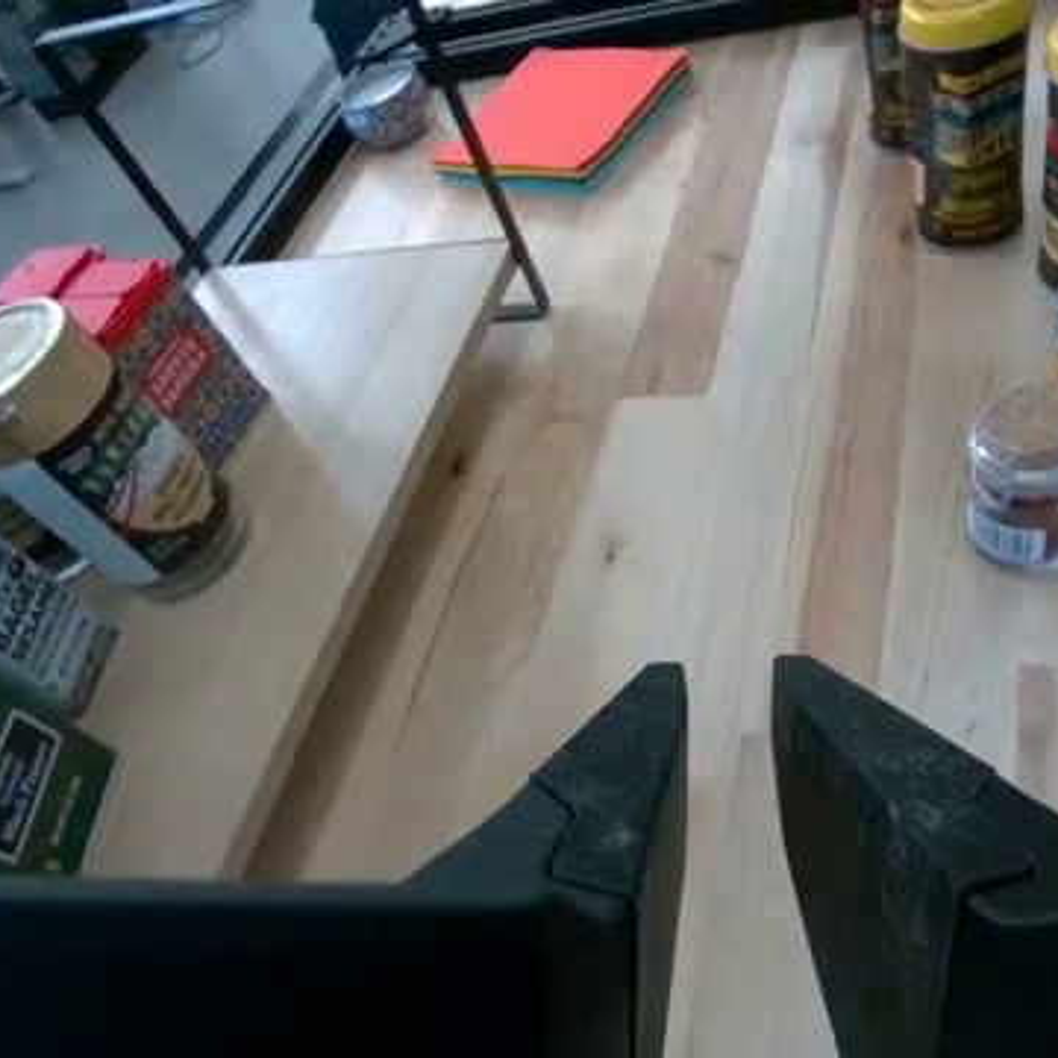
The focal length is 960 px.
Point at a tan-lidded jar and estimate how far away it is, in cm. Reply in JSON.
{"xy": [24, 398], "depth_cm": 30.0}
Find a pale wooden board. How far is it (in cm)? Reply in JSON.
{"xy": [351, 327], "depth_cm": 46.3}
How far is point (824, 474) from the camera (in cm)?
38.4
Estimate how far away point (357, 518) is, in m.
0.380
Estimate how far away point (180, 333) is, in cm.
39.8
